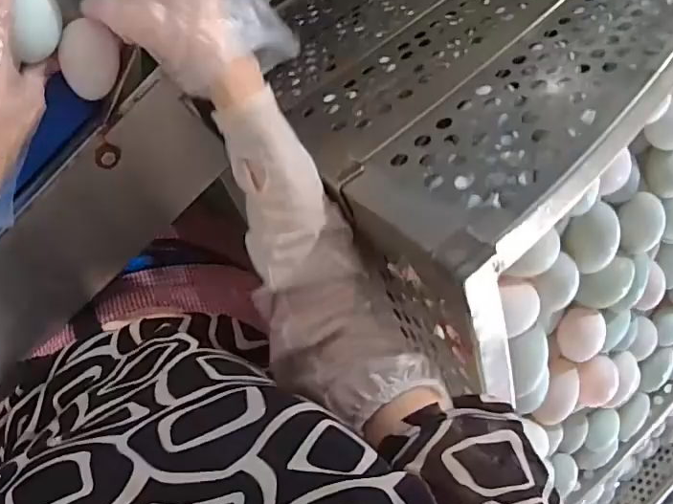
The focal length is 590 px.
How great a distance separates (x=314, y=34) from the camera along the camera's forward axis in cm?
61.0

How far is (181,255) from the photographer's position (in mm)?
555

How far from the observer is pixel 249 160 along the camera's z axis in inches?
14.78

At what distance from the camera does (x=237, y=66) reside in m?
0.347

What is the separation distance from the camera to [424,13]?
21.24 inches

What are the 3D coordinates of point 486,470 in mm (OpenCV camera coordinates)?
(85, 108, 282)

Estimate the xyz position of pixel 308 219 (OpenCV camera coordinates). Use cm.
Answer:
(-1.8, -2.1, 38.6)

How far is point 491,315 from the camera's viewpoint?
33.2 centimetres

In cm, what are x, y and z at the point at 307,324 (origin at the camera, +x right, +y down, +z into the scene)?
(-1.8, 4.8, 39.4)

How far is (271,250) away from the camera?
1.287 feet

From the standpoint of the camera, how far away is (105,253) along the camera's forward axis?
18.72 inches

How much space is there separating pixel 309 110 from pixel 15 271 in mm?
280

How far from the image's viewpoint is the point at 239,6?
1.150ft
